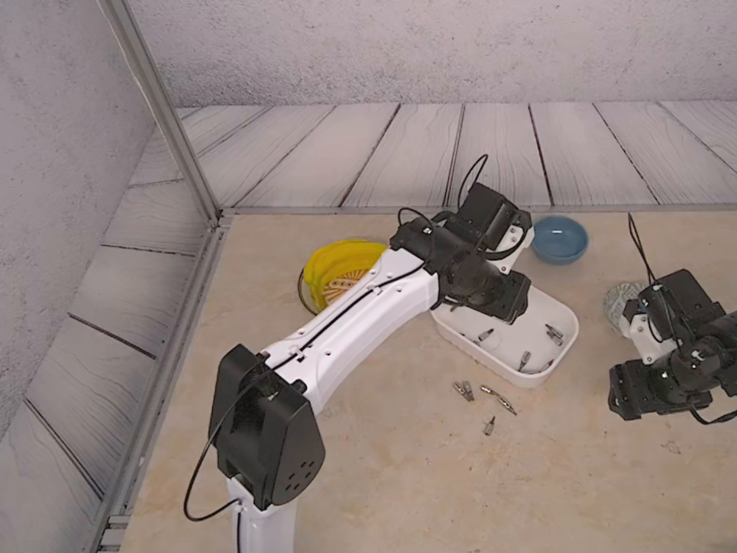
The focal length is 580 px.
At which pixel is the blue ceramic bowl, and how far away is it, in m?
(556, 240), 1.161 m
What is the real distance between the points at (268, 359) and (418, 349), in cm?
53.8
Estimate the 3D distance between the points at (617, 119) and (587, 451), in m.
0.612
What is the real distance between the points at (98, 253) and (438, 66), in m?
0.630
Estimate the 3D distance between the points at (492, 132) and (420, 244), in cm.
59.3
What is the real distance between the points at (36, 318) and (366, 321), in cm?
51.0
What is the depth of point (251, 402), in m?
0.535
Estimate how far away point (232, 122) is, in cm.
110.7
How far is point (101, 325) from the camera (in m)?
0.884
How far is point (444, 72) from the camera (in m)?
1.030
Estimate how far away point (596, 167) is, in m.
1.186
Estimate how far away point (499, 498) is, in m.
0.852
